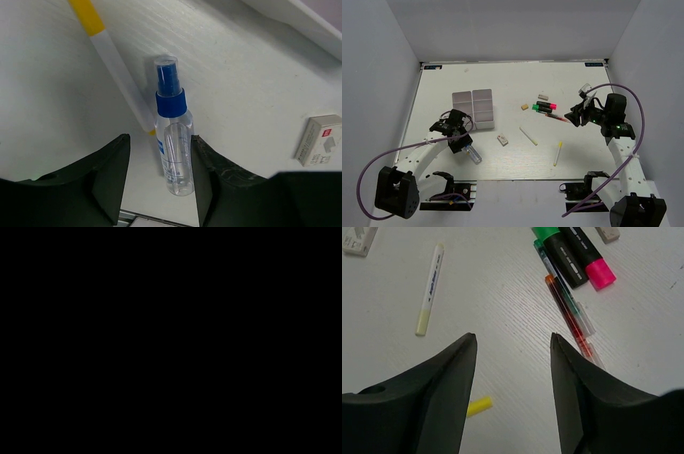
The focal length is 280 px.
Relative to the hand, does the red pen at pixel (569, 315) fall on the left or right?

From what I can see, right.

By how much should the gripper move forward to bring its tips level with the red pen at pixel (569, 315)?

13 centimeters in the pointing direction.

